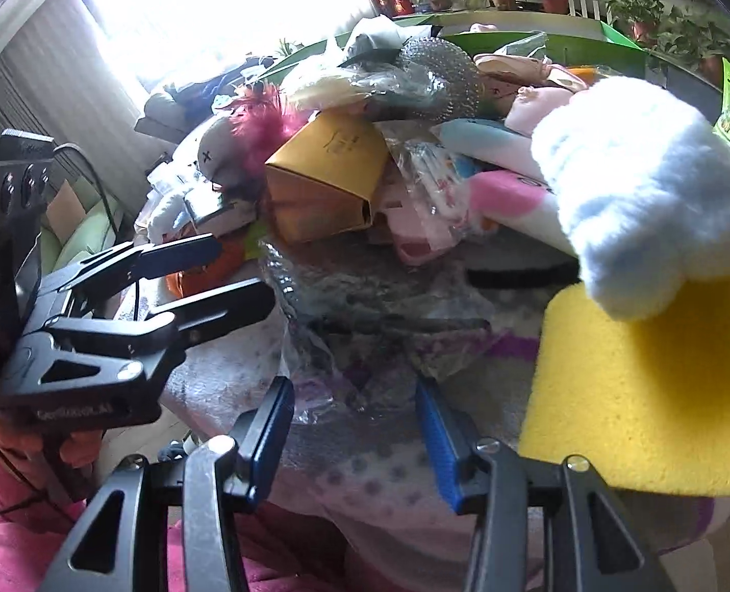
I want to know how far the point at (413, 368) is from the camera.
0.127 metres

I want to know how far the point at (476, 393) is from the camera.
0.116 metres

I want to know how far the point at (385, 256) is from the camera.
0.154 metres

